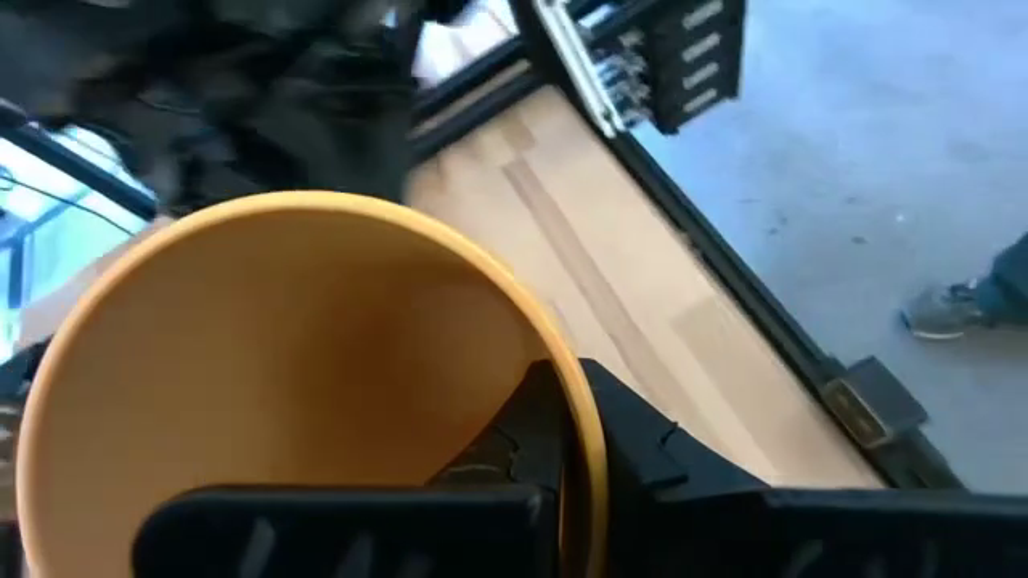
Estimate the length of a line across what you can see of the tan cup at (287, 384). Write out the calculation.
Real span: about 8.5 cm
Endpoints: (33, 386), (584, 382)
Apparent span = sqrt((584 - 33)^2 + (386 - 382)^2) = 551 px
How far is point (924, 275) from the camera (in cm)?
107.7
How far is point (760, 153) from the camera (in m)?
1.305
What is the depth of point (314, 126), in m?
0.190
